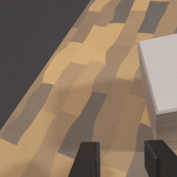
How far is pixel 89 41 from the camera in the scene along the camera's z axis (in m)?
0.235

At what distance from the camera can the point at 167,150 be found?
0.104m

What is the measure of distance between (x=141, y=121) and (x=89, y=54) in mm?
94

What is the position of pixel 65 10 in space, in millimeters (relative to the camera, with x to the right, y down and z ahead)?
(-31, -106, 287)

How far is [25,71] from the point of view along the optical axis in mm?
232

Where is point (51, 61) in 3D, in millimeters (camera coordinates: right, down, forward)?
(-39, -29, 230)

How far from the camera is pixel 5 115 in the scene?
0.203 metres

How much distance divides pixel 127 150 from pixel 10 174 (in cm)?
9.1

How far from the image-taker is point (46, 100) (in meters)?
0.200

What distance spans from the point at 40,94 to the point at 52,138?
0.165ft

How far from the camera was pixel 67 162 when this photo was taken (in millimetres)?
158

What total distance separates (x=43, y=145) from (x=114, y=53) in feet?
0.360

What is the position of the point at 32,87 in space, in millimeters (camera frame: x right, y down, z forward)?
(-56, -1, 215)

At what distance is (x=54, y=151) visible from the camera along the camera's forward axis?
16.7 cm

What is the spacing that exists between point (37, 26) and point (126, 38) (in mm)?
124

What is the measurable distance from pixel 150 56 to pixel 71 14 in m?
0.179

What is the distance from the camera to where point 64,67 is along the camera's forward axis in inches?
8.66

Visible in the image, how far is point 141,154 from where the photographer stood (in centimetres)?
14.7
